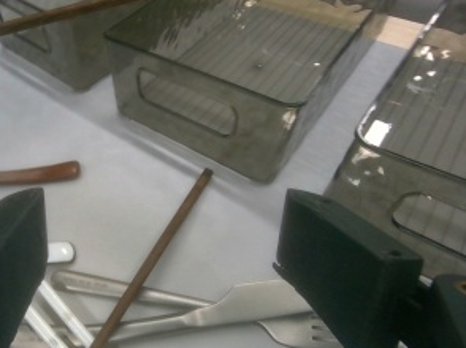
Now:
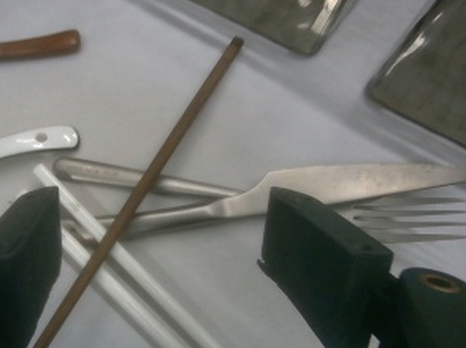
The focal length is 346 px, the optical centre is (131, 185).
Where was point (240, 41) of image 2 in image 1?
[210, 172]
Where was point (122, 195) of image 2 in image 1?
[110, 304]
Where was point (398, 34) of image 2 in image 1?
[337, 166]
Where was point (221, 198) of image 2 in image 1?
[195, 308]
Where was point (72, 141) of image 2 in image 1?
[68, 255]
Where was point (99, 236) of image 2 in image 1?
[87, 343]
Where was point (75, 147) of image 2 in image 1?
[71, 261]
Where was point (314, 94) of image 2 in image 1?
[273, 215]
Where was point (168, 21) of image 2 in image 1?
[152, 154]
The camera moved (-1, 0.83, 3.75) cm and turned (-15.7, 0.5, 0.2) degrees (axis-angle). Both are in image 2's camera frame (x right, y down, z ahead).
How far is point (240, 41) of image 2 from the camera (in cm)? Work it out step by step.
Same point in image 1: (210, 172)
Lens distortion: small
Without the rotation = (210, 172) rotated by (15.7, -0.5, -0.2) degrees = (210, 73)
Disparity in y = 73 - 41 = 32 px
Pixels from centre = 73 - 185 = -112 px
Depth = (focal length * move down - pixels from centre * move ahead) / disparity = (346 * 0.83 - (-112) * 3.75) / 32 = (287.18 - (-420)) / 32 = 707.18 / 32 = 22.1 cm
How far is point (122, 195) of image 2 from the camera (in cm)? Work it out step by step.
Same point in image 1: (110, 304)
Lens distortion: small
Without the rotation = (110, 304) rotated by (15.7, -0.5, -0.2) degrees = (108, 205)
Disparity in x = 108 - 122 = -14 px
Pixels from centre = 108 - 131 = -23 px
Depth = (focal length * move right - pixels from centre * move ahead) / disparity = (346 * (-1) - (-23) * 3.75) / (-14) = (-346 - (-86.25)) / (-14) = -259.75 / (-14) = 18.6 cm
